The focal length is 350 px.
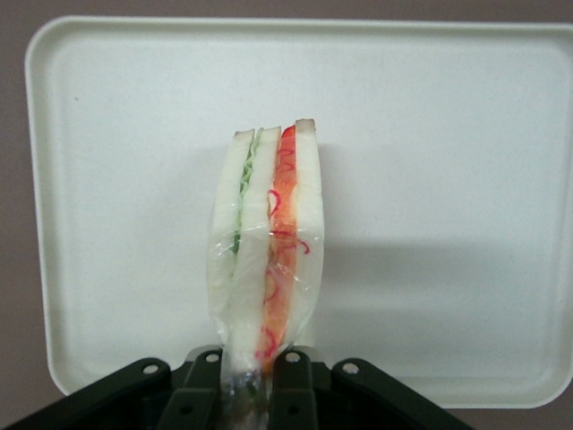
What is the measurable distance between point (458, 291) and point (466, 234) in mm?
43

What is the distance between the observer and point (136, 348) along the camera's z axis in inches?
10.16

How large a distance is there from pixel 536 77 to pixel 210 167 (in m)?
0.232

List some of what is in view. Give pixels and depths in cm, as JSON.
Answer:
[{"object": "sandwich", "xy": [267, 252], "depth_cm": 13.2}, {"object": "tray", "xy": [465, 179], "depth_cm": 24.4}]

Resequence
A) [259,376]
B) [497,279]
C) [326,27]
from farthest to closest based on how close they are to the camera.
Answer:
[497,279]
[326,27]
[259,376]

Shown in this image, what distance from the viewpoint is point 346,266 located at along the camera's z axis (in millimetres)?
248

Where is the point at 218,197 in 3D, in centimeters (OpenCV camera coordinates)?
(-3.1, -1.0, 15.3)

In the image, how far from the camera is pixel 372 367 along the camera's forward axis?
0.364ft

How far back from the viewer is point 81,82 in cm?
23.4

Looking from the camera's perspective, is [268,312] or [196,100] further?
[196,100]

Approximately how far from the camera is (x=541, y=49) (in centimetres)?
23.4

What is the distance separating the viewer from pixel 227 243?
135 mm

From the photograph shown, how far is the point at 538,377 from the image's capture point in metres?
0.261

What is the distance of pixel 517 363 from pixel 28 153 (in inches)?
15.29

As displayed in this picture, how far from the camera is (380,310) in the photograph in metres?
0.253

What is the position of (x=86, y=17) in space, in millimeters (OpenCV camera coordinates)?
(-134, -134, 229)

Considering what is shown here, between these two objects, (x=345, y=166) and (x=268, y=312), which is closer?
(x=268, y=312)

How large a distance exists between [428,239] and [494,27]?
149 millimetres
